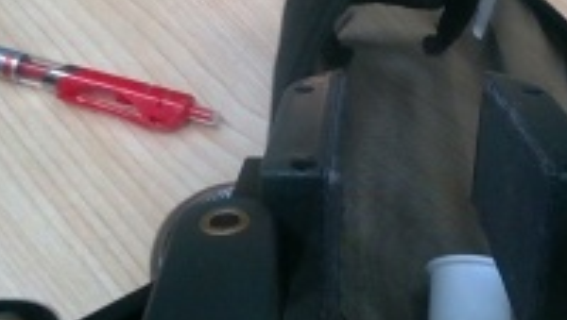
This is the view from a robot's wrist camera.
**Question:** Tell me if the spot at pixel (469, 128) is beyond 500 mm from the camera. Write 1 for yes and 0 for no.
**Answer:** 0

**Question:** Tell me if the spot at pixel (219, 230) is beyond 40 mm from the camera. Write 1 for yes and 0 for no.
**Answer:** 1

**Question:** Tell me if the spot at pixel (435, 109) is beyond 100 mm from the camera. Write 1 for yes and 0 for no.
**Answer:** 1

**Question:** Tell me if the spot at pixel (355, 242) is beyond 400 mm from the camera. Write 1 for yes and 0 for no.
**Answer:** 0

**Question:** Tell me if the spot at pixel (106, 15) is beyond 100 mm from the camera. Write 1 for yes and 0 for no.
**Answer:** 1

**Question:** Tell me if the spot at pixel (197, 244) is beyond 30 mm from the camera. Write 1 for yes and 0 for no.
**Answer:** 1

